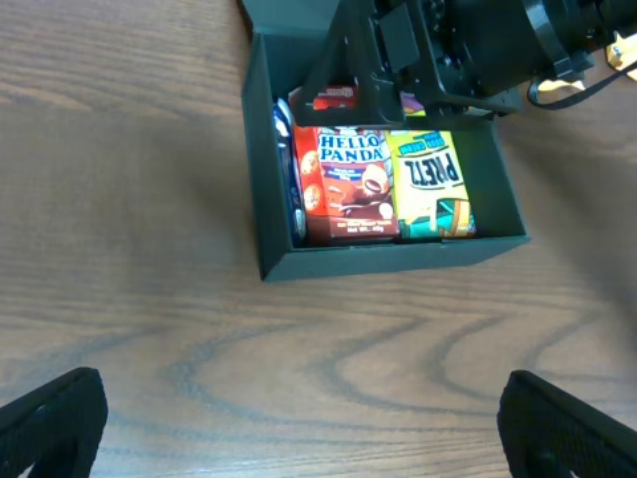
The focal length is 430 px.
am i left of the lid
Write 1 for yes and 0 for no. 0
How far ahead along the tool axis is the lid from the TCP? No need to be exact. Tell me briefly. The lid: 32cm.
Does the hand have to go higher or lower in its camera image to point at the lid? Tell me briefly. Up, in the image.
